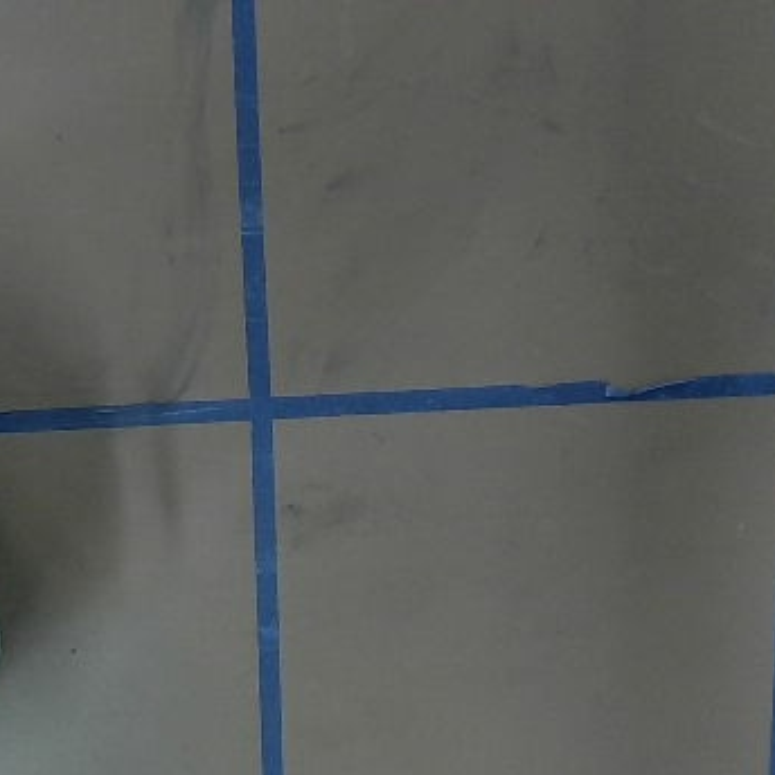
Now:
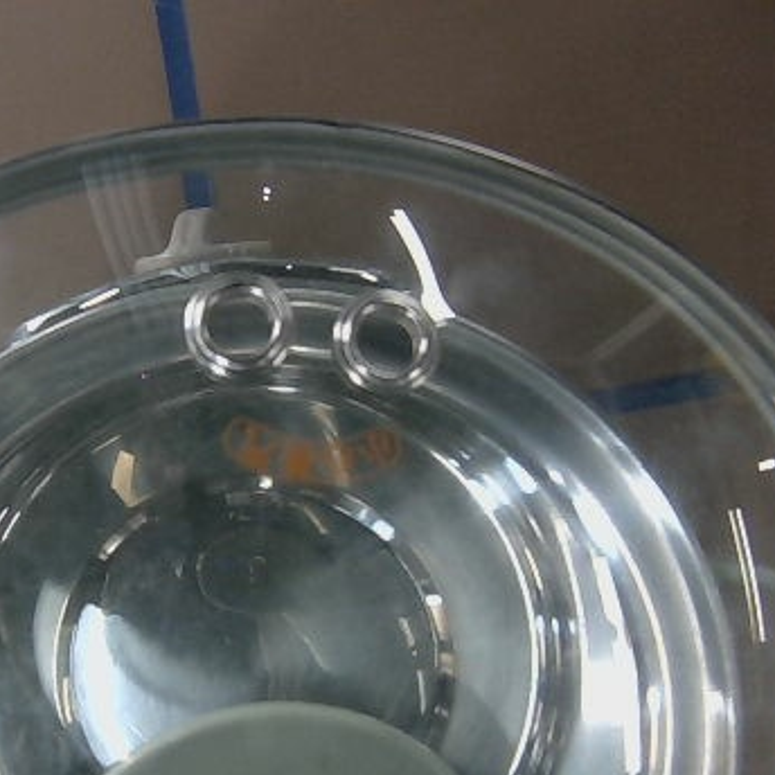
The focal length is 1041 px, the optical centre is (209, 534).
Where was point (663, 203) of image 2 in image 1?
[68, 273]
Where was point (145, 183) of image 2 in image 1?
out of view
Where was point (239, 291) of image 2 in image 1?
out of view
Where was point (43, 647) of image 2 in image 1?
out of view
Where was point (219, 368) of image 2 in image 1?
out of view
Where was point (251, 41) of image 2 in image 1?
out of view
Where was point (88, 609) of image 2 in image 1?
out of view
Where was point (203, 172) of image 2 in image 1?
out of view
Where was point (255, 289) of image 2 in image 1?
out of view
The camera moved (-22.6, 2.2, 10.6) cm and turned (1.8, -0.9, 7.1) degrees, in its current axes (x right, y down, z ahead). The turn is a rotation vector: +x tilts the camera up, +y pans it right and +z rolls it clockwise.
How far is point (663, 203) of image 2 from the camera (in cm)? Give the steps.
In image 1: (68, 273)
Lens distortion: small
With the camera's turn undone = (68, 273) rotated by (-1.8, 0.9, -7.1) degrees = (57, 326)
Shift in x = 57 − 663 = -606 px
Pixels from centre = 57 − 209 = -152 px
Depth = (focal length × move right − pixels from centre × move ahead) / shift = (1041 × (-22.6) − (-152) × 10.6) / (-606) = (-23526.6 − (-1611.2)) / (-606) = -21915.4 / (-606) = 36.2 cm
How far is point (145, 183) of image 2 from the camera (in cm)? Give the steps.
In image 1: out of view, so can't triangulate
Depth by eye ≈ 18.1 cm
